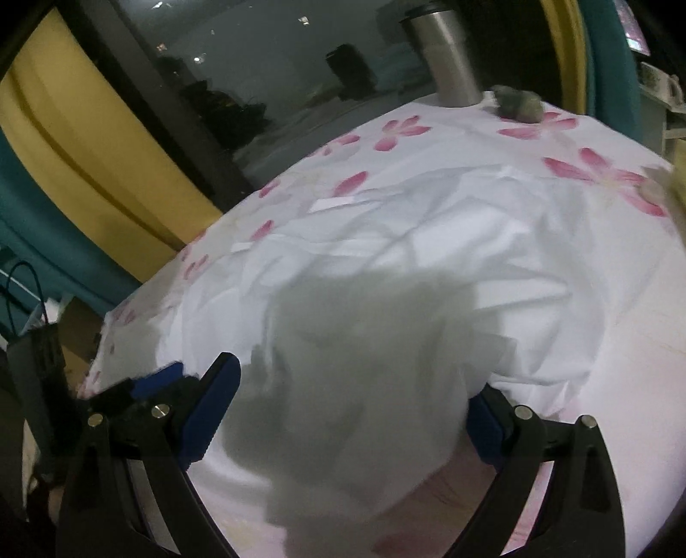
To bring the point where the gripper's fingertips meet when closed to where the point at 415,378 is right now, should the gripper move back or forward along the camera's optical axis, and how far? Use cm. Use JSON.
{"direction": "back", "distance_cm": 2.6}

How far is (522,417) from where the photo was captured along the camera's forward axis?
6.3cm

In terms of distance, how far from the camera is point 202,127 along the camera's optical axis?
14.87 inches

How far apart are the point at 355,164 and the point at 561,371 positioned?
29.5 cm

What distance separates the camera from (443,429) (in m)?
0.09

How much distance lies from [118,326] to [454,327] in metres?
0.62

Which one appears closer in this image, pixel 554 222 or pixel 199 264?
pixel 554 222

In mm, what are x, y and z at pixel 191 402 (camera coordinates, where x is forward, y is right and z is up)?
(72, -51, -39)

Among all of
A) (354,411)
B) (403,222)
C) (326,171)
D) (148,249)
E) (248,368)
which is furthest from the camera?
(148,249)

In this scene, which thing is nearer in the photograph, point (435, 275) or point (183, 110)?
point (435, 275)

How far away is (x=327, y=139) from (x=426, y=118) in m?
0.32

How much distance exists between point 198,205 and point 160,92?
24.5 cm

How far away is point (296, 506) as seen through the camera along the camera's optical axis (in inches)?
3.88

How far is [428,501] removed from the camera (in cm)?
7.7

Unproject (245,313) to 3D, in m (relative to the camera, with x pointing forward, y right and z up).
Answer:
(0.164, -0.062, -0.018)

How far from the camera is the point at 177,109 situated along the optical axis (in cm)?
32.8

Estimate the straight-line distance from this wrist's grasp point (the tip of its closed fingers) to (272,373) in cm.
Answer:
4.1

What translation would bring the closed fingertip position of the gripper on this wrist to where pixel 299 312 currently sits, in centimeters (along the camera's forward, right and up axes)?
(1.5, -2.4, 2.1)

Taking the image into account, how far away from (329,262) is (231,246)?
0.22 meters

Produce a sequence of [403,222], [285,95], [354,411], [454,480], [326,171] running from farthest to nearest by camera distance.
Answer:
[285,95] → [326,171] → [403,222] → [354,411] → [454,480]

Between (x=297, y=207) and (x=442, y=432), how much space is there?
273 mm

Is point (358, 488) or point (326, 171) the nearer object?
point (358, 488)

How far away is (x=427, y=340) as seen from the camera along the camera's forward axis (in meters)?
0.11

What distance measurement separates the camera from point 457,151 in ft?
0.70

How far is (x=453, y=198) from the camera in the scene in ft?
0.53

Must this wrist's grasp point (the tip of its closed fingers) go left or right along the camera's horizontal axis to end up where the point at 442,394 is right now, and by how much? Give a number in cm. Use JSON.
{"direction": "right", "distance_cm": 3.9}

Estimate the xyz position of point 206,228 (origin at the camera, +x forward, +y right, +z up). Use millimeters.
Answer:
(442, -251, 105)
